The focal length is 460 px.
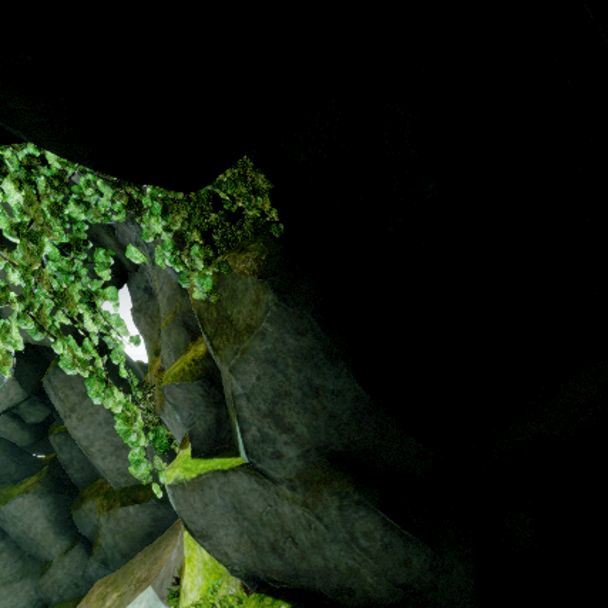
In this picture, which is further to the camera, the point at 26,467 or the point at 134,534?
the point at 26,467

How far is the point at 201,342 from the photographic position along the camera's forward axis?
631cm

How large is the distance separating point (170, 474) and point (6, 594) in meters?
13.9

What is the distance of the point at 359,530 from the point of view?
4.75 metres

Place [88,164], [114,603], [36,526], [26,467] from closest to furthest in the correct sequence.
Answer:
[88,164] < [114,603] < [36,526] < [26,467]

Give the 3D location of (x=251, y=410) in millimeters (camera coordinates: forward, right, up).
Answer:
(4922, -606, -1190)

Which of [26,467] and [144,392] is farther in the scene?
[26,467]

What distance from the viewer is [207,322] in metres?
5.19

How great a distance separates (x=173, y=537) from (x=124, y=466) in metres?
3.20

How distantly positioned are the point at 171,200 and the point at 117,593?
12.8 m

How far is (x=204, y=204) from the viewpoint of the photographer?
6.28 meters

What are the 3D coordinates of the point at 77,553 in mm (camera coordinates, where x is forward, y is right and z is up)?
(14783, -8022, -8793)

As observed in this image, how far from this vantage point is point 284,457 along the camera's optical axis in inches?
196

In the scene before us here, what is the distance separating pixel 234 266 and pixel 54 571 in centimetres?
1575

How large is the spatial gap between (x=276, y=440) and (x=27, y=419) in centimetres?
1563

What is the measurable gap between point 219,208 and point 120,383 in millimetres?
12093

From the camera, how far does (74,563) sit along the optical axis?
14.7 m

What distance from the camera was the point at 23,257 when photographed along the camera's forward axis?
3324 millimetres

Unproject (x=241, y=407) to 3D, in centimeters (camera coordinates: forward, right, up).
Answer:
(496, -72, -117)

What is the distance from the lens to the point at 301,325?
15.3ft

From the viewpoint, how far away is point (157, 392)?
31.5 ft

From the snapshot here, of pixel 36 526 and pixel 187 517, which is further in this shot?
pixel 36 526

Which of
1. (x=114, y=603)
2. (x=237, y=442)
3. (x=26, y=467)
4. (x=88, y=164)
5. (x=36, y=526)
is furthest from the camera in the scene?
(x=26, y=467)
